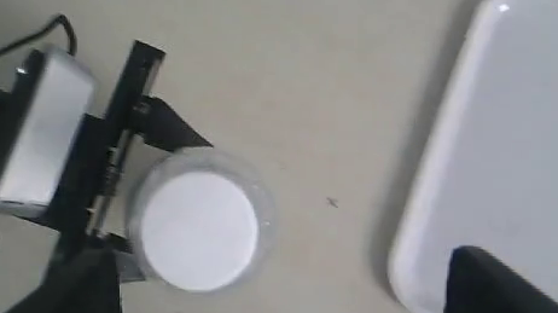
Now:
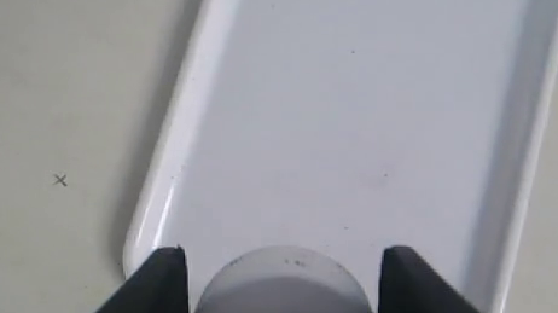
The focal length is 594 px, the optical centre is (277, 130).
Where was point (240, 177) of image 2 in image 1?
[480, 215]
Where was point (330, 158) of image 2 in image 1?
[555, 209]
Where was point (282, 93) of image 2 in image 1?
[514, 154]
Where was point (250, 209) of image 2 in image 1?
[488, 241]
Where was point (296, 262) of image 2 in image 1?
moved
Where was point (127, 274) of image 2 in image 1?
[387, 280]
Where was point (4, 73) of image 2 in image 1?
[292, 118]
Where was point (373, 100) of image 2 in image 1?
out of view
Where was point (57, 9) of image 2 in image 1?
[335, 76]
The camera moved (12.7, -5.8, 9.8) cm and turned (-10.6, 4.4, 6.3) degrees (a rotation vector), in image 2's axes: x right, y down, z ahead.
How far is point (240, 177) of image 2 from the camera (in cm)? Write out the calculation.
Same point in image 1: (480, 215)
Lens distortion: small
Without the rotation = (480, 215) rotated by (10.6, -4.4, -6.3) degrees = (431, 84)
Shift in x = 431 − 240 = 191 px
Pixels from centre = 431 − 277 = 154 px
Depth = (focal length × move right − pixels from centre × move ahead) / shift = (594 × 12.7 − 154 × 9.8) / 191 = (7543.8 − 1509.2) / 191 = 6034.6 / 191 = 31.6 cm
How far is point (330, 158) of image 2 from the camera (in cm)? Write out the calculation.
Same point in image 1: (555, 209)
Lens distortion: small
Without the rotation = (555, 209) rotated by (10.6, -4.4, -6.3) degrees = (501, 71)
Shift in x = 501 − 330 = 171 px
Pixels from centre = 501 − 277 = 224 px
Depth = (focal length × move right − pixels from centre × move ahead) / shift = (594 × 12.7 − 224 × 9.8) / 171 = (7543.8 − 2195.2) / 171 = 5348.6 / 171 = 31.3 cm
